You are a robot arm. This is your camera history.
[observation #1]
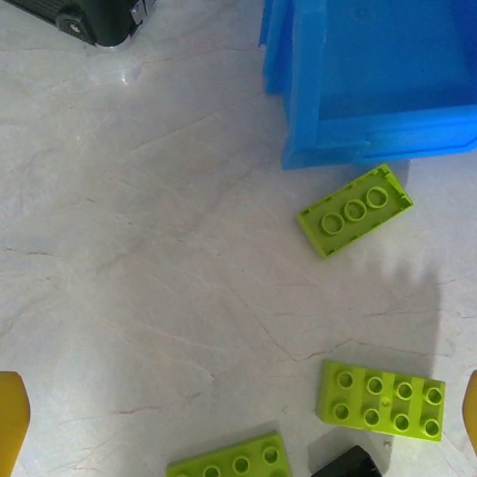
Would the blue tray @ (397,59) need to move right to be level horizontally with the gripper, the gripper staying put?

No

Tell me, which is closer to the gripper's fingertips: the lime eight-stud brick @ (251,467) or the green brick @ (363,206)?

The lime eight-stud brick

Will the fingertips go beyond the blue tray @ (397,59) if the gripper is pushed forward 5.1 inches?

No

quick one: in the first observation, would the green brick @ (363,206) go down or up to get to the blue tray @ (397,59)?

Up

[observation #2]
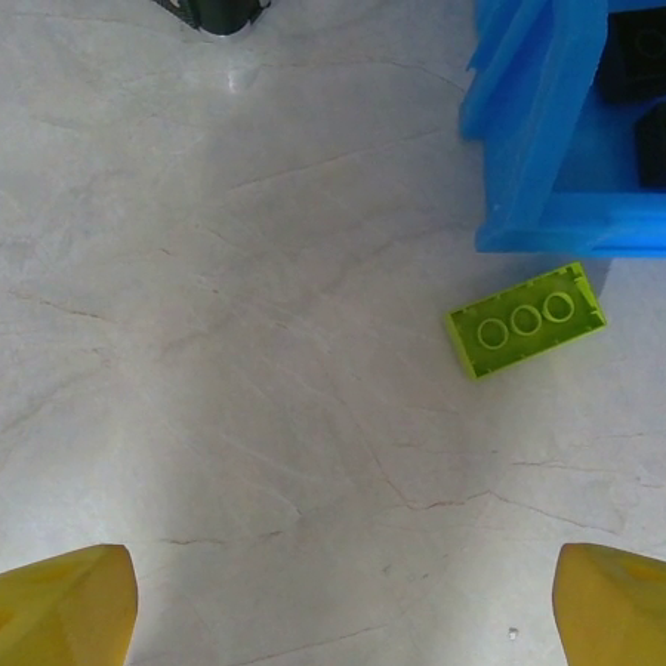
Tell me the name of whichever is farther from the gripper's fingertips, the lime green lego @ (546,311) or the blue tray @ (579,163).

The blue tray

